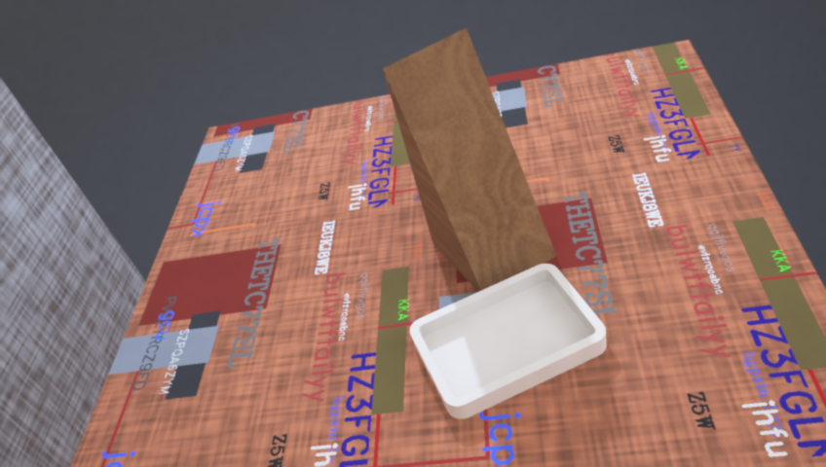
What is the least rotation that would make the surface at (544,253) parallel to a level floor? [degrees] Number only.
65
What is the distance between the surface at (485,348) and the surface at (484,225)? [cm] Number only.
9
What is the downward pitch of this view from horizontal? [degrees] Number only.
42
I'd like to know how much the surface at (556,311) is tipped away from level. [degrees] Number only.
0
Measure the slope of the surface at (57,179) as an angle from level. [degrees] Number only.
90
